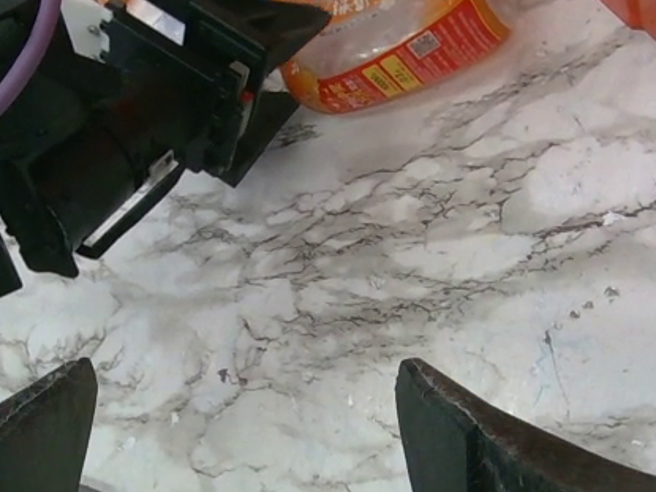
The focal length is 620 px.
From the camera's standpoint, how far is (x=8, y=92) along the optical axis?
22.7 centimetres

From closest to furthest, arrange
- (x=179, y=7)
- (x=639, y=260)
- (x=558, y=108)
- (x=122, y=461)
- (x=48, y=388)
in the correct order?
(x=48, y=388) → (x=639, y=260) → (x=179, y=7) → (x=558, y=108) → (x=122, y=461)

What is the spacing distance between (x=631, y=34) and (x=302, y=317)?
0.23 meters

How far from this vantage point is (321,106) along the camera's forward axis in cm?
40.7

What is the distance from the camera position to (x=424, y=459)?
0.12 m

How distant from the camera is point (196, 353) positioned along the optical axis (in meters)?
0.40

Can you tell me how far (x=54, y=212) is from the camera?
26.7 cm

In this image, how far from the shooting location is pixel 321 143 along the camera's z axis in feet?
1.37

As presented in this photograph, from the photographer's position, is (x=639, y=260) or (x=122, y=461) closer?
(x=639, y=260)

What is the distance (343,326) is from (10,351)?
31.5cm

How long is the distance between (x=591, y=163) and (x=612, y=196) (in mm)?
21

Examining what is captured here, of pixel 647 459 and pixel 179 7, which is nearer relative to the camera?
pixel 647 459

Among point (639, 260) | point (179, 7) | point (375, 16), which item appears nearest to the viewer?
point (639, 260)

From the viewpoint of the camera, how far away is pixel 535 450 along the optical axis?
8.9cm

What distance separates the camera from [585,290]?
307 millimetres

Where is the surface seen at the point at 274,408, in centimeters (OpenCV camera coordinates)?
(-3.2, 9.7, 36.1)

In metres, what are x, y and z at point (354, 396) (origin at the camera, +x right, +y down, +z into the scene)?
(0.014, 0.083, 0.341)

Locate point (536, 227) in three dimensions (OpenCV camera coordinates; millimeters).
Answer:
(106, -9, 330)

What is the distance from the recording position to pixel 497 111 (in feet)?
1.20

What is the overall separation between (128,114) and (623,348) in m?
0.26

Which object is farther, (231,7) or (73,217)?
(231,7)

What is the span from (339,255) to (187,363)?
126 millimetres
